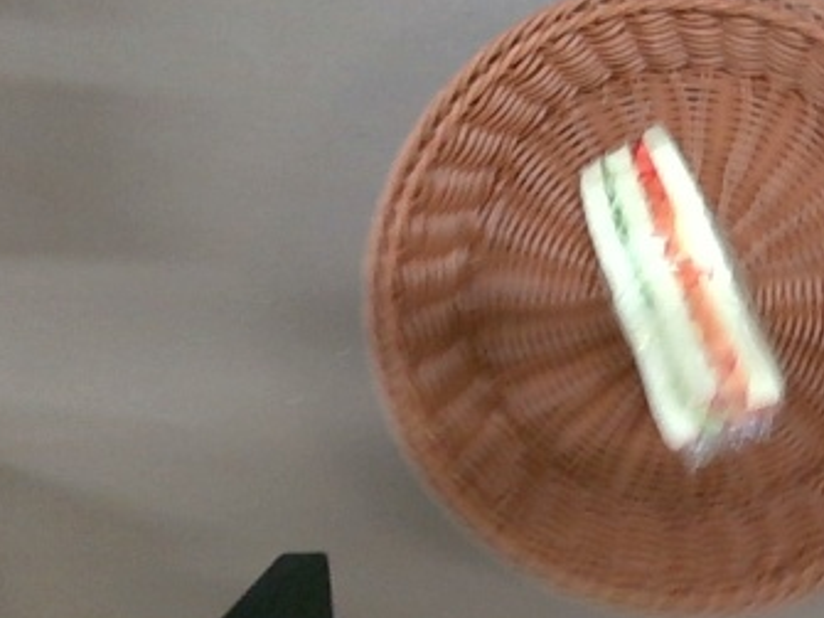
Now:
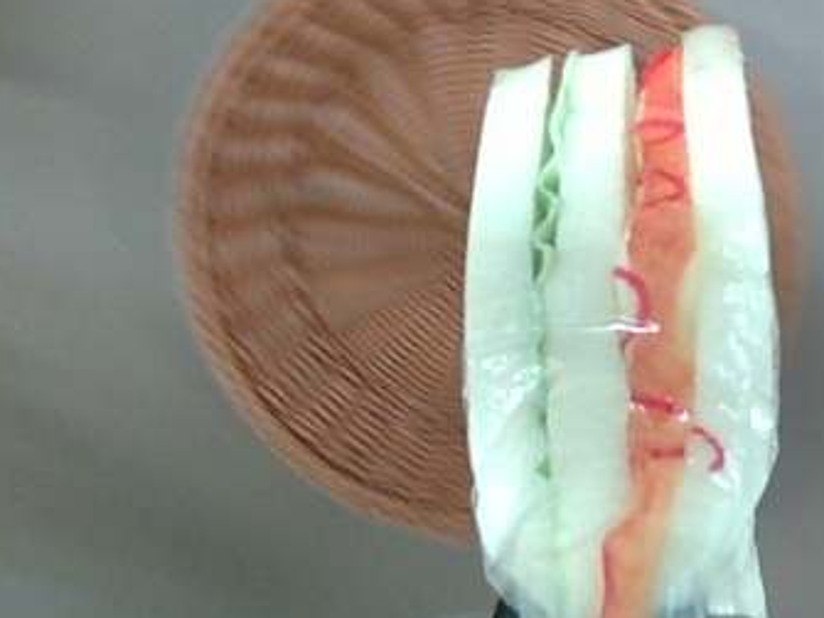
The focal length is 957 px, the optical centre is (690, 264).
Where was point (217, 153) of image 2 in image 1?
[395, 277]
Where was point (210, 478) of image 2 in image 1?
[429, 616]
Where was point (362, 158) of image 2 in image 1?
[528, 251]
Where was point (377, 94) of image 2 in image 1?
[531, 183]
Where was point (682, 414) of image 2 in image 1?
moved
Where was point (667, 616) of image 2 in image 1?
moved
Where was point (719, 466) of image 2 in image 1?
moved
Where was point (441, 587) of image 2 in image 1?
out of view
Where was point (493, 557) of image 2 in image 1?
moved
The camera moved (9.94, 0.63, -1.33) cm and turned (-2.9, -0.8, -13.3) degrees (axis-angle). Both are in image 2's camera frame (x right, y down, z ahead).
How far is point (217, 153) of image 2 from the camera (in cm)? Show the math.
In image 1: (395, 277)
Lens distortion: small
With the camera's turn undone = (395, 277) rotated by (2.9, 0.8, 13.3) degrees = (419, 162)
Disparity in x = 419 - 217 = 202 px
Pixels from centre = 419 - 690 = -271 px
Depth = (focal length * move right - pixels from centre * move ahead) / disparity = (957 * 9.94 - (-271) * (-1.33)) / 202 = (9512.58 - 360.43) / 202 = 9152.15 / 202 = 45.3 cm
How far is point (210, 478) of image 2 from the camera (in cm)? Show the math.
In image 1: (429, 616)
Lens distortion: small
With the camera's turn undone = (429, 616) rotated by (2.9, 0.8, 13.3) degrees = (380, 495)
Disparity in x = 380 - 210 = 170 px
Pixels from centre = 380 - 690 = -310 px
Depth = (focal length * move right - pixels from centre * move ahead) / disparity = (957 * 9.94 - (-310) * (-1.33)) / 170 = (9512.58 - 412.3) / 170 = 9100.28 / 170 = 53.5 cm
